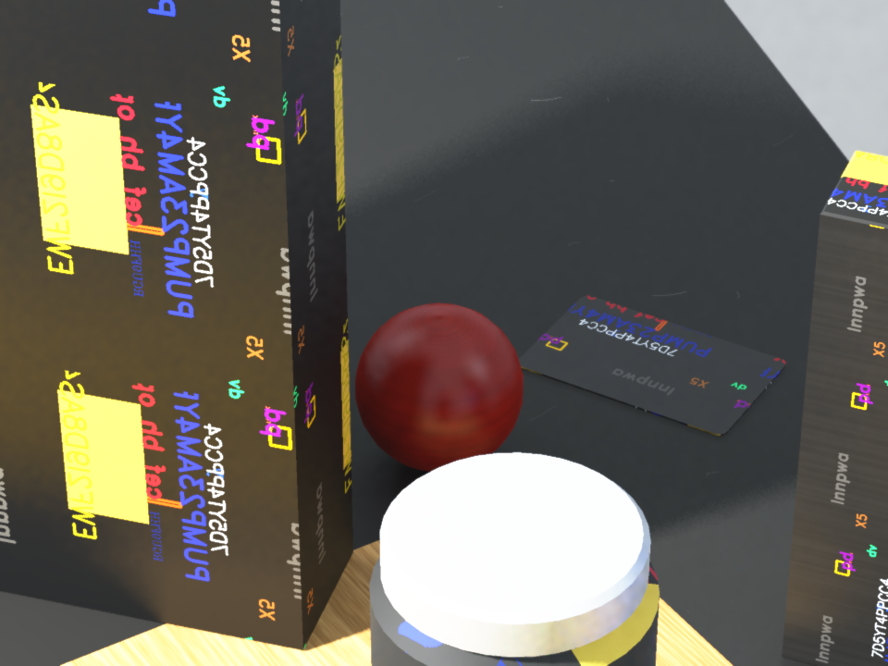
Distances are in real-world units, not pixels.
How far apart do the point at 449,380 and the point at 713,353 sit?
0.449 feet

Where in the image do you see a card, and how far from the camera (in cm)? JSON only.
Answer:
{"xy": [653, 364], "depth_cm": 106.9}

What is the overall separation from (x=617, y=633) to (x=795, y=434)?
0.963 feet

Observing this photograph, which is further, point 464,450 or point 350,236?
point 350,236

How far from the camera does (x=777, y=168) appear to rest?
1184 mm

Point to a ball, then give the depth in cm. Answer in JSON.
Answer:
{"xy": [438, 386], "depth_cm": 97.9}

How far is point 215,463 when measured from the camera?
904 millimetres

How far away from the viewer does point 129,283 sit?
87.4 centimetres

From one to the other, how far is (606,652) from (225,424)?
187 mm

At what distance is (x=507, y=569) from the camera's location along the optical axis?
0.752 meters

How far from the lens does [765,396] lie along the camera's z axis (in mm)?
1054

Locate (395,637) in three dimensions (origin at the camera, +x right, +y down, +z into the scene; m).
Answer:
(-0.013, 0.080, 0.759)

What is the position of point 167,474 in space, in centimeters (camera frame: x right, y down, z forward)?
(-8.7, 4.5, 91.2)

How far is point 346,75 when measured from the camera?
4.091ft

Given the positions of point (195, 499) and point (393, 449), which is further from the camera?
point (393, 449)

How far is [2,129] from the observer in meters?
0.855

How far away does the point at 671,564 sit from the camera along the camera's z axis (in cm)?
97.5

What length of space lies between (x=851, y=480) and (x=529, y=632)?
0.182 meters

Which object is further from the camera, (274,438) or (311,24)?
(274,438)
